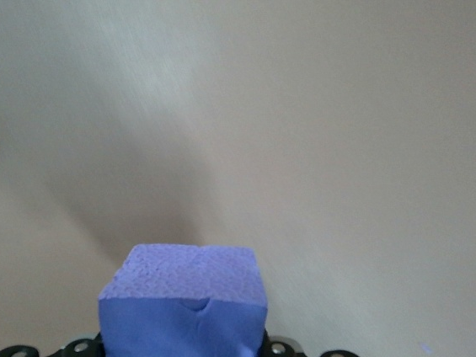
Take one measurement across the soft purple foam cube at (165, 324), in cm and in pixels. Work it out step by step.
Real size ≈ 5.8 cm
Edges: (100, 324), (264, 324)
Size in pixels = 264 − 100 = 164 px
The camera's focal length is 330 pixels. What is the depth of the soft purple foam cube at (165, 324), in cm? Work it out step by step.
Distance from the camera = focal length × real size ÷ size in pixels = 330 × 5.8 ÷ 164 = 11.7 cm
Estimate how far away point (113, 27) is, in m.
0.216
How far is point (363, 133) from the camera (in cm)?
22.9
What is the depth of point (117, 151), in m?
0.226
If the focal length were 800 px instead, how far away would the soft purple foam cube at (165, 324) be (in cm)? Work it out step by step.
Distance from the camera = focal length × real size ÷ size in pixels = 800 × 5.8 ÷ 164 = 28.3 cm
